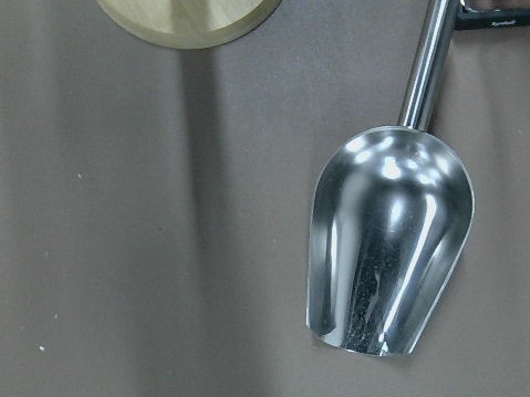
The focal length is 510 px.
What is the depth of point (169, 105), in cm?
34.9
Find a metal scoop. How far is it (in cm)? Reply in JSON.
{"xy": [386, 254], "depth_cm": 31.8}
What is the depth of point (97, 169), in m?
0.347
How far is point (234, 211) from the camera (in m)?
0.347
